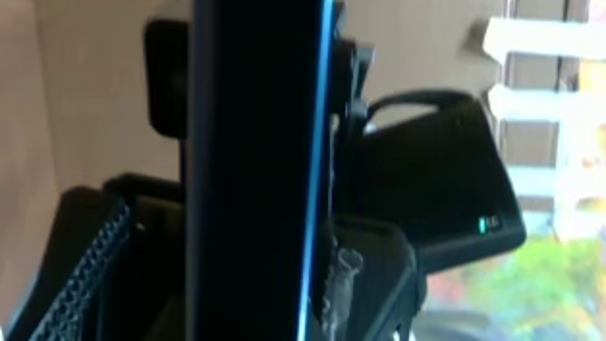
What's the depth to the spot at <442, 126>?
[A] 18.0 cm [B] 26.3 cm
Answer: B
Camera distance of the spot at <504, 187>?
[A] 114.6 cm [B] 25.6 cm [C] 54.2 cm
Answer: B
the camera and the spot at <595, 112> more than 200 cm apart?
[A] No [B] Yes
Answer: A
Quick one: depth of the spot at <442, 78>?
[A] 459.8 cm [B] 105.9 cm [C] 220.7 cm [D] 958.1 cm
Answer: B
What's the z-distance of the spot at <93, 220> from the camera?
[A] 72.9 cm [B] 17.9 cm [C] 36.1 cm [D] 8.9 cm
Answer: B
How far is the spot at <452, 155> from where the picture was taken?
[A] 12.5 cm [B] 25.8 cm
Answer: B
How far are the spot at <595, 112> and the spot at <93, 220> from each other?
[A] 46.4 cm [B] 108.4 cm [C] 71.0 cm
Answer: B
Estimate the camera's range to the spot at <533, 314>.
[A] 125.4 cm [B] 218.9 cm [C] 382.4 cm
Answer: A
